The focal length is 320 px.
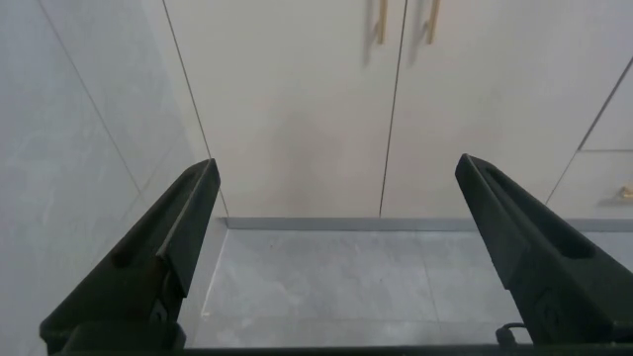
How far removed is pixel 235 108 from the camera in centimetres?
63.9

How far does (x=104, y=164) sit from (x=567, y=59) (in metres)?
0.780

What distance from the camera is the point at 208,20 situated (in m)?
0.533

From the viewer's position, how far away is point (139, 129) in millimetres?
523

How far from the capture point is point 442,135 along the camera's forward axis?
66.2 centimetres

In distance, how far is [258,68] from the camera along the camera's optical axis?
584 mm

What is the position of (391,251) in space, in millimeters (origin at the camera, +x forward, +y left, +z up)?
(882, -216, -181)

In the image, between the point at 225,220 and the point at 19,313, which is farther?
the point at 225,220

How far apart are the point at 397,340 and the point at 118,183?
63.9 centimetres

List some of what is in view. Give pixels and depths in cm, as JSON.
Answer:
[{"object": "grey tiled floor", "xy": [336, 287], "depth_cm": 80.7}]

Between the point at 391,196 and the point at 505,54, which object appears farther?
the point at 391,196

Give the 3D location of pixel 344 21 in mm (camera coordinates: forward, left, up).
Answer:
(524, -52, 278)

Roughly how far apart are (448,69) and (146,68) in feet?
1.753

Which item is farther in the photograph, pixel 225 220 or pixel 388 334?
pixel 225 220

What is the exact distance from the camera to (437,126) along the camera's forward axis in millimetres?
647

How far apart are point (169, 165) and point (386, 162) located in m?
0.456

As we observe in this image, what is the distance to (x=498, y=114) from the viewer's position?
0.621 m

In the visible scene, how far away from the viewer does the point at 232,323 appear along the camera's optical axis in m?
0.738
